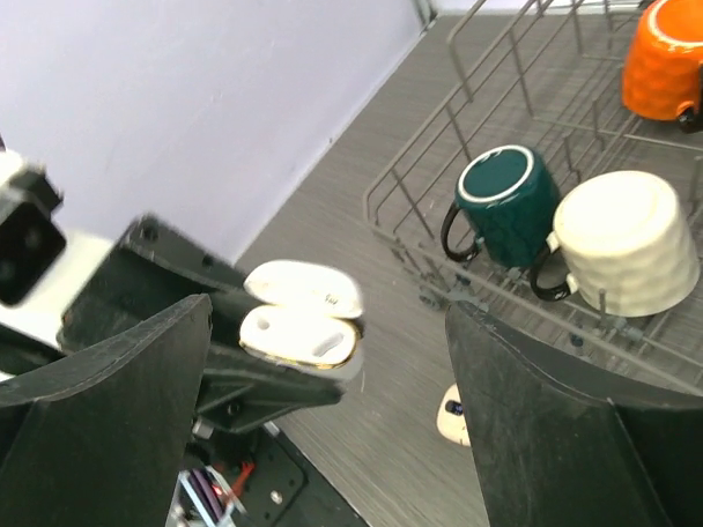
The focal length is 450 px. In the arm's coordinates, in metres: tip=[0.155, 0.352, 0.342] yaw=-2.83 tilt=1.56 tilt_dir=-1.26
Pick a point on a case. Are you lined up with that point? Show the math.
Case: at (300, 335)
Where the gripper would land if lowered straight down: (518, 497)
Gap right in the image ≈ -0.026 m
Gap up in the image ≈ 0.010 m
Image right, in the arm's axes = (cos(yaw), sin(yaw)) = (cos(-2.83), sin(-2.83)) = (-0.952, -0.307)
Image up, in the arm's axes = (-sin(yaw), cos(yaw)) = (0.307, -0.952)
Move = gap right × image right + gap up × image up = -0.026 × (-0.952, -0.307) + 0.010 × (0.307, -0.952) = (0.028, -0.002) m
New position = tip + move = (0.155, 0.352) + (0.028, -0.002) = (0.183, 0.350) m
Length of the move = √(0.028² + (-0.002)²) = 0.028 m
Lined up (within 0.02 m)? 0.028 ≥ 0.02, so no
